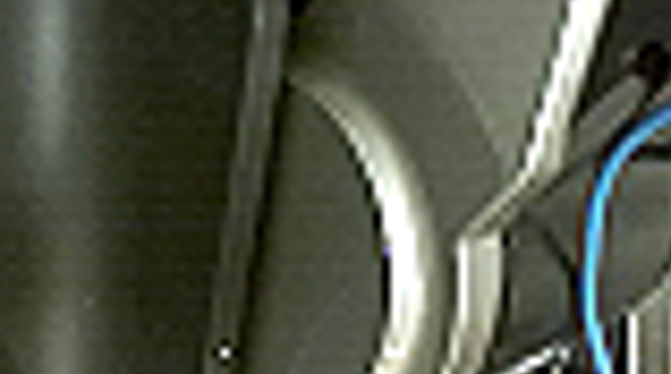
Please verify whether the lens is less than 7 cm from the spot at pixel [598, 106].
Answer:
No.
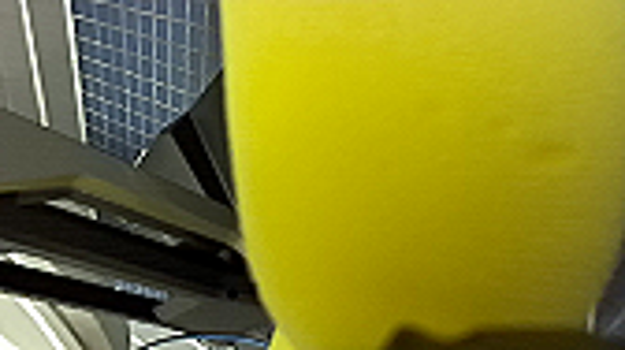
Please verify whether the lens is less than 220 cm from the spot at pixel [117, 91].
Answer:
Yes.
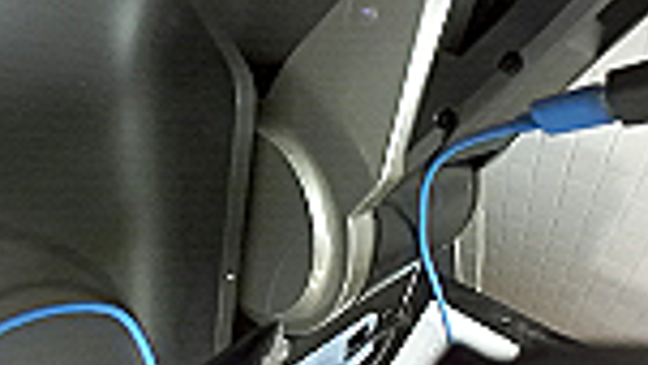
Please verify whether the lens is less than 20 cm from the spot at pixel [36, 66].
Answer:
Yes.
